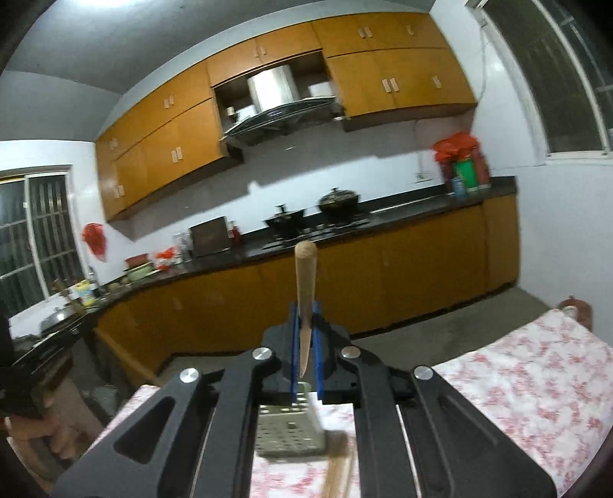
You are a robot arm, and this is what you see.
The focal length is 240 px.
Determine whether the spot at pixel (349,397) or the spot at pixel (164,238) is closer to the camera.
A. the spot at pixel (349,397)
B. the spot at pixel (164,238)
A.
Report the depth value at the spot at pixel (345,196).
A. 0.78 meters
B. 3.00 meters
C. 0.40 meters
D. 1.53 meters
D.
Is distance camera to the spot at pixel (355,72) smaller than 2.8 meters?
A. Yes
B. No
A.
Estimate how far from the lens the spot at pixel (210,223) is.
A. 3.80 meters
B. 7.03 meters
C. 2.05 meters
C.
The spot at pixel (170,276) is how far from the camera?
A. 0.97 meters
B. 1.67 meters
C. 0.56 meters
B.
